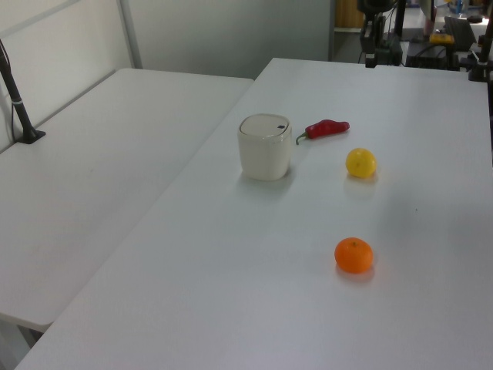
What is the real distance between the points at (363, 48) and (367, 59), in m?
0.042
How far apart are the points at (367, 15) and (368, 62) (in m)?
0.115
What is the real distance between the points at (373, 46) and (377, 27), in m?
0.039
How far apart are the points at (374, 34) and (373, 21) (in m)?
0.034
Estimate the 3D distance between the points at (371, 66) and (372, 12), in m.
0.131
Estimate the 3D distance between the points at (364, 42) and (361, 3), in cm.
7.6
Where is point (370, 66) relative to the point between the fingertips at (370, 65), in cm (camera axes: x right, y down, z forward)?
-0.4, 0.4, -0.7
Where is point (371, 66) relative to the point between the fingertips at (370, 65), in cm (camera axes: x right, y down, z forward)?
-0.1, 0.4, -0.9
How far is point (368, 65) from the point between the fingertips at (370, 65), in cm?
1.6
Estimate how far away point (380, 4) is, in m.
0.938
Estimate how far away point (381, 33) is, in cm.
101.1
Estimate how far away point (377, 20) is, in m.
0.977
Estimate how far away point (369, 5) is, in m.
0.944
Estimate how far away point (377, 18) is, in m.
0.974
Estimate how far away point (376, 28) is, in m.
0.978
